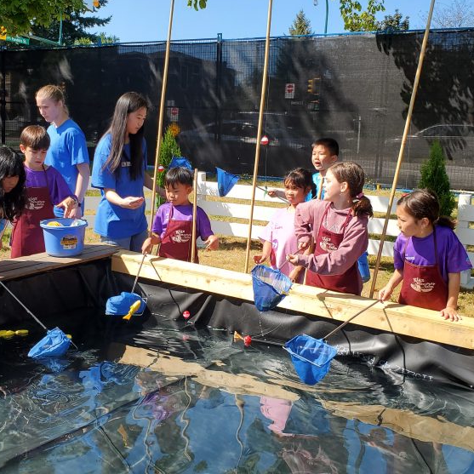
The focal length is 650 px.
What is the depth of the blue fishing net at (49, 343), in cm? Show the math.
Opposite edges: (58, 327), (30, 358)
Actual size: about 22.8 cm
Size in the image = sqrt((58 - 30)^2 + (358 - 327)^2) = 42 px
Distance = focal length * actual size / size in the image = 650 * 22.8 / 42 = 352.9 cm
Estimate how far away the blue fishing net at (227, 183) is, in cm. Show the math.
Opposite edges: (221, 168), (221, 196)
Actual size: about 21.4 cm
Size in the image = 196 - 168 = 28 px
Distance = focal length * actual size / size in the image = 650 * 21.4 / 28 = 496.8 cm
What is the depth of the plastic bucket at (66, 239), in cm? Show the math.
Opposite edges: (40, 224), (87, 224)
Actual size: about 32.2 cm
Size in the image = 87 - 40 = 47 px
Distance = focal length * actual size / size in the image = 650 * 32.2 / 47 = 445.3 cm
